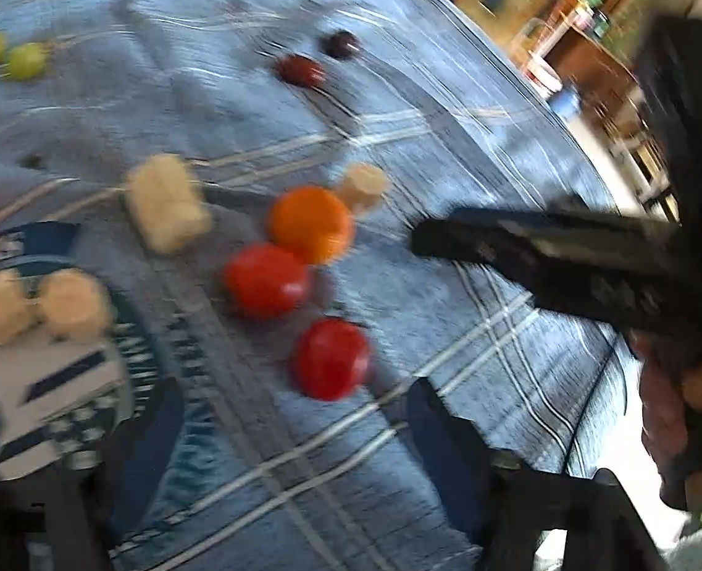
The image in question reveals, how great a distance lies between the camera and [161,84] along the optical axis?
0.179 metres

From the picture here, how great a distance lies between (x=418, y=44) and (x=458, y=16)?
0.459ft

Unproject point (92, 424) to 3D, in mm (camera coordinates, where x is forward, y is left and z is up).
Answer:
(114, 97, -55)

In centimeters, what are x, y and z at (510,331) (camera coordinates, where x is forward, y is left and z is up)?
(22.0, -9.9, -2.8)

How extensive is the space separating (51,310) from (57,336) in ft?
0.063

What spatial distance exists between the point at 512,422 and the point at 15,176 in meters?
0.293

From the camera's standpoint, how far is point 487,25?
1.768 meters

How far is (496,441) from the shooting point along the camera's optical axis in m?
0.184

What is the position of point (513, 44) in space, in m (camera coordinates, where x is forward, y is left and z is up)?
(1.748, -1.008, 1.374)

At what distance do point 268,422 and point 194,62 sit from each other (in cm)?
21.1

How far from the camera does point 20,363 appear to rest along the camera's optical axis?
0.108m

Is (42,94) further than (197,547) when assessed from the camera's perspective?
Yes

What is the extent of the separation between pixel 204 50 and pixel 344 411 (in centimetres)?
24.0

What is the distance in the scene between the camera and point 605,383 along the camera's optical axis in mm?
243

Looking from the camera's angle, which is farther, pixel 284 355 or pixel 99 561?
pixel 284 355

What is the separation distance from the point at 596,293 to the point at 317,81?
227 millimetres

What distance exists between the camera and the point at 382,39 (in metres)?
0.325

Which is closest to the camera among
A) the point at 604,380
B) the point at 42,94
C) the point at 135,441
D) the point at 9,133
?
the point at 135,441

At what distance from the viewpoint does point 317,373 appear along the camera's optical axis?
14.3cm

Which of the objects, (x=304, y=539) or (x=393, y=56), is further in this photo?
(x=393, y=56)

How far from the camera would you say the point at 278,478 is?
13.6 centimetres

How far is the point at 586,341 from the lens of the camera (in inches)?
9.97

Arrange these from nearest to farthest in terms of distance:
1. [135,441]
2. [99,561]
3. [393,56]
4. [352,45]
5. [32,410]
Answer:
[99,561] → [135,441] → [32,410] → [352,45] → [393,56]
